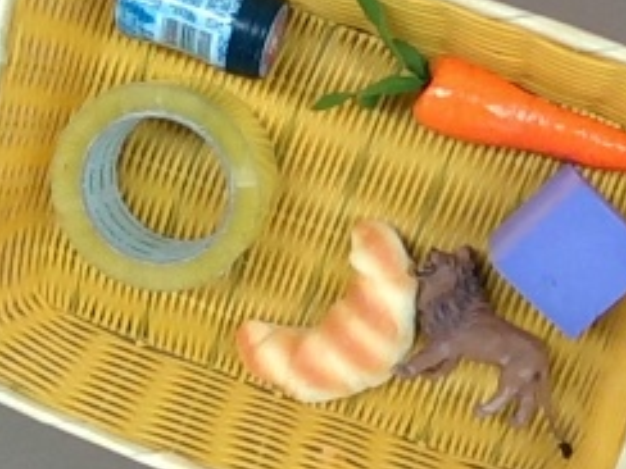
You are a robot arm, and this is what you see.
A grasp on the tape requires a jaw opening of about 11.6 centimeters.
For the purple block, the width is 7.0 centimeters.
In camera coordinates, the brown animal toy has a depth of 55.5 centimeters.
